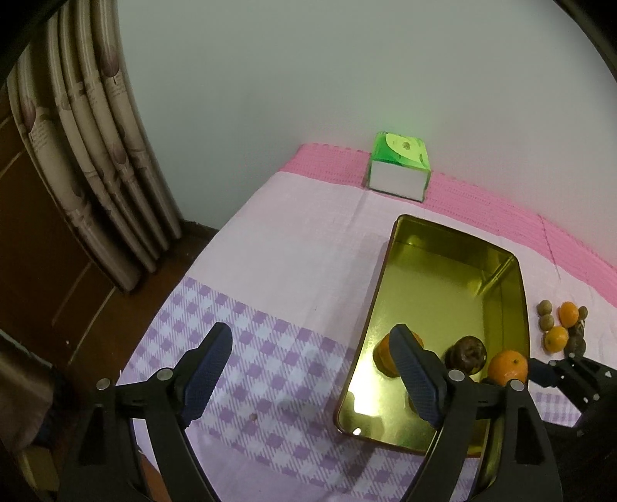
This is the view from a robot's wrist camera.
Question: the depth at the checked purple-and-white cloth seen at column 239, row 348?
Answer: I'd estimate 21.5 cm.

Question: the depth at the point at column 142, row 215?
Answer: I'd estimate 77.8 cm.

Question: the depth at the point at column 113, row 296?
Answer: I'd estimate 85.0 cm.

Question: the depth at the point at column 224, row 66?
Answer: I'd estimate 38.5 cm.

